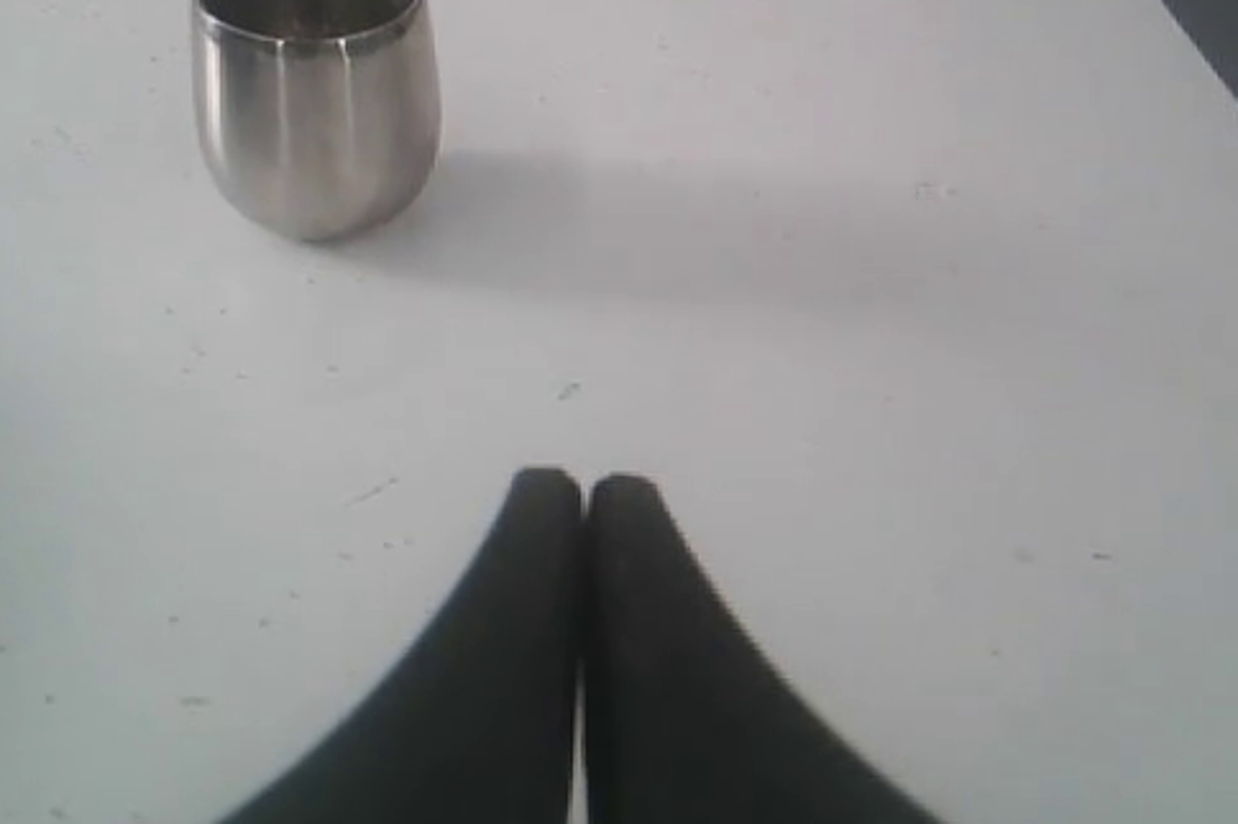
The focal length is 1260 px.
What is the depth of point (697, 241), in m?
0.410
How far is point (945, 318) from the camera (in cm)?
38.4
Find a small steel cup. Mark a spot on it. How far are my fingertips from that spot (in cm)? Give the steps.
Where the fingertips would meet: pixel (579, 568), depth: about 12.0 cm
Small steel cup: pixel (318, 88), depth: about 35.3 cm
Ahead = object depth - fingertip depth = 35.3 - 12.0 = 23.3 cm
Right of the fingertips: about -7.4 cm
Down from the fingertips: about -7.3 cm
Straight-line distance = sqrt(ahead^2 + right^2 + down^2) = sqrt(23.3^2 + (-7.4)^2 + (-7.3)^2) = 25.5 cm
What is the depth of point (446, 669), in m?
0.084
